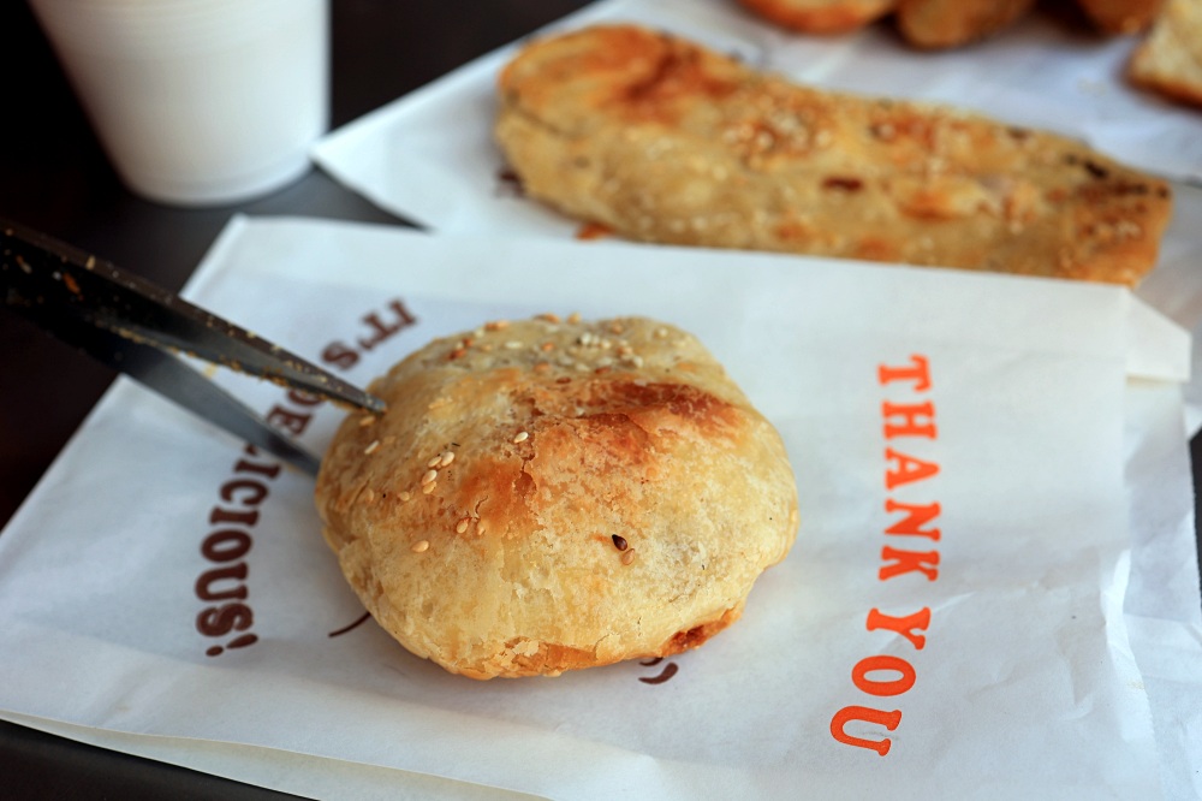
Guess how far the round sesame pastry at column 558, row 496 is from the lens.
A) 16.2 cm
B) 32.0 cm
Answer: B
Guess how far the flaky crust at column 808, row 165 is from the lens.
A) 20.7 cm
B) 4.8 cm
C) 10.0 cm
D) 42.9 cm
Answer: D
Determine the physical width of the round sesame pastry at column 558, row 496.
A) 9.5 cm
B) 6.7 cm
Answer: A
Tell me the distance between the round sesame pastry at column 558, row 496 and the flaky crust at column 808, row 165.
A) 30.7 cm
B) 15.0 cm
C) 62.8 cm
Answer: B
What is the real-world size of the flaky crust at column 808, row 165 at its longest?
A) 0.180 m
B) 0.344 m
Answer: A
